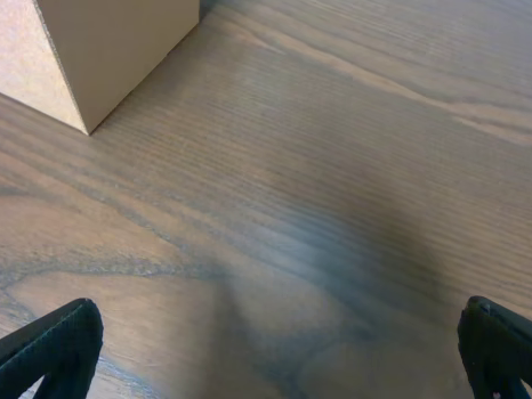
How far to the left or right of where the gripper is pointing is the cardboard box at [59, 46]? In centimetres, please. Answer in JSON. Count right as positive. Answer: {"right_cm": -10.2}
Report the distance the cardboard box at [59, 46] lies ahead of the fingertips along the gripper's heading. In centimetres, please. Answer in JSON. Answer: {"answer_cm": 11.3}
